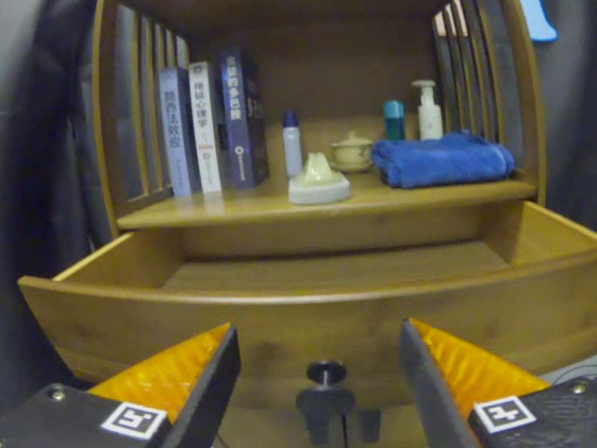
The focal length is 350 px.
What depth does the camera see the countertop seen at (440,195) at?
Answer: 38.7cm
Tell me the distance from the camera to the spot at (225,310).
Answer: 21.4cm
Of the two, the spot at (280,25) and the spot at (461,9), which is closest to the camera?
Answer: the spot at (461,9)
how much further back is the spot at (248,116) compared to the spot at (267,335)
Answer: 33.9cm
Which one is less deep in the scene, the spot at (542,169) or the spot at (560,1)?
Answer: the spot at (542,169)
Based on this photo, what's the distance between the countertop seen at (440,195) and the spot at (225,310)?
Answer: 29.3cm
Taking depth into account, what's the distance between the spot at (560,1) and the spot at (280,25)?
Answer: 80.9cm
